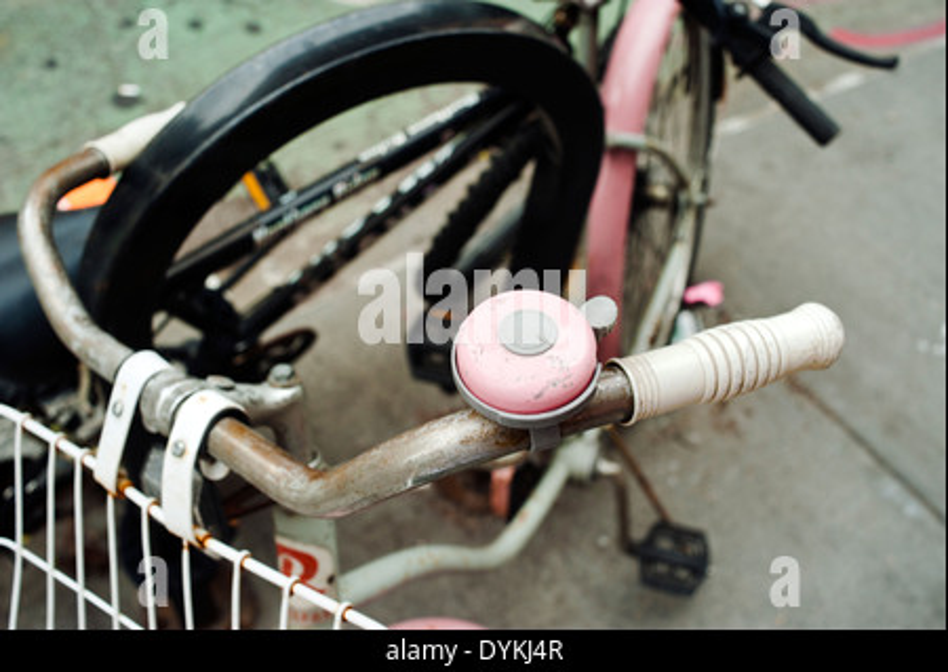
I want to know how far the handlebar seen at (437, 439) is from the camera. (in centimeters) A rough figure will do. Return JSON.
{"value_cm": 62}

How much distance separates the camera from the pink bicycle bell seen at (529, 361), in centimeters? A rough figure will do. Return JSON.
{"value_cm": 59}

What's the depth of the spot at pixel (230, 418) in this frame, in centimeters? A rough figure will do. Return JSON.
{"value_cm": 66}

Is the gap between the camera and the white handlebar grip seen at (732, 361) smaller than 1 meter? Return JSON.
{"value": true}

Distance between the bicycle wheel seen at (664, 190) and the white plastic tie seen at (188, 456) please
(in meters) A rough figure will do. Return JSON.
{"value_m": 0.85}

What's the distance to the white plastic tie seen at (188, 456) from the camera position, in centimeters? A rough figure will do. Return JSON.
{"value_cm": 64}

